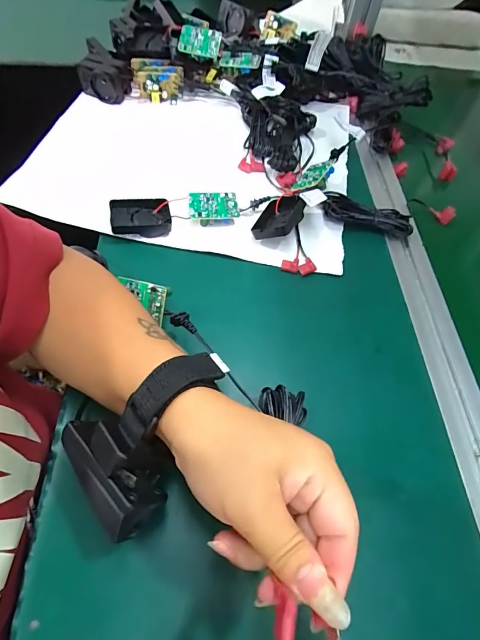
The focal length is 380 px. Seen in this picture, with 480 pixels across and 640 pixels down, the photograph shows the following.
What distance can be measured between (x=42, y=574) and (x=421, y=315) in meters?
0.354

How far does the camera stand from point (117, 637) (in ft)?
0.729

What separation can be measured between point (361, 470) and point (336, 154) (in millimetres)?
330

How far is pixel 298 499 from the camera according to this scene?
0.178 meters

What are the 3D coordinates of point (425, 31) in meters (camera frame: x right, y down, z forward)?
(0.320, -0.498, 0.658)

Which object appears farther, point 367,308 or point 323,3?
point 323,3

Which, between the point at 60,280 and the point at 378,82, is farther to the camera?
the point at 378,82

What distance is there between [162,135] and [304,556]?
58.9cm

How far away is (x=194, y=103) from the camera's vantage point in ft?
1.762

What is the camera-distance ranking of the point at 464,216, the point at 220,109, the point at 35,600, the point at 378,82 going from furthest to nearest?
the point at 464,216 > the point at 220,109 > the point at 378,82 > the point at 35,600

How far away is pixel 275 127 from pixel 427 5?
1.416ft

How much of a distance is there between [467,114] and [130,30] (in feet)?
2.162

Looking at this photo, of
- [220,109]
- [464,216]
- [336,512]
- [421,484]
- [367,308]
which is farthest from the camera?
[464,216]

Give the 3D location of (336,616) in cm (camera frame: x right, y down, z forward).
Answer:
(3.8, 11.7, 15.1)

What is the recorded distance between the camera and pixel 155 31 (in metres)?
0.530

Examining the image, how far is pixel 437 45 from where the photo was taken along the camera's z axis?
677mm

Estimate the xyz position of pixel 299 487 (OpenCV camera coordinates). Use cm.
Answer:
(2.8, 7.8, 17.7)

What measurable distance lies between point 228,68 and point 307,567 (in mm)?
564

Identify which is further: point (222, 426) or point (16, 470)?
point (16, 470)

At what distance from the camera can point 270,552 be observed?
16.8 centimetres

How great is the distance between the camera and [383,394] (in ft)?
1.044

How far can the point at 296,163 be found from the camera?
44.0cm

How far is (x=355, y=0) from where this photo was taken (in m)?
0.466
